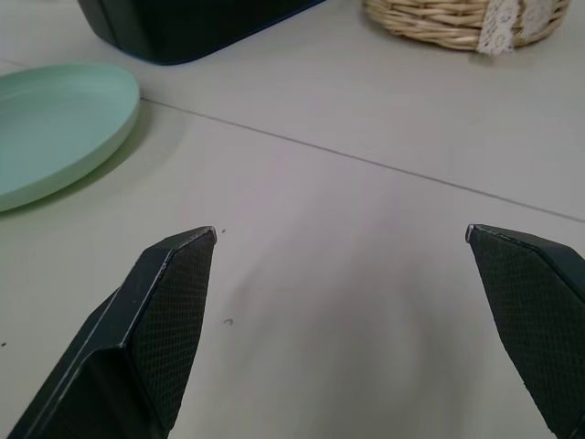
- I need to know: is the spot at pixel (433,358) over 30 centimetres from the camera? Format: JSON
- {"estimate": false}
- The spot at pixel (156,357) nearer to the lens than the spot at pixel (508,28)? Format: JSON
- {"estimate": true}
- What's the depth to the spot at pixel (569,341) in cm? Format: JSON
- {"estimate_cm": 6.5}
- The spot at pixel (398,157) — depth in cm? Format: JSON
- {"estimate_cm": 24.3}
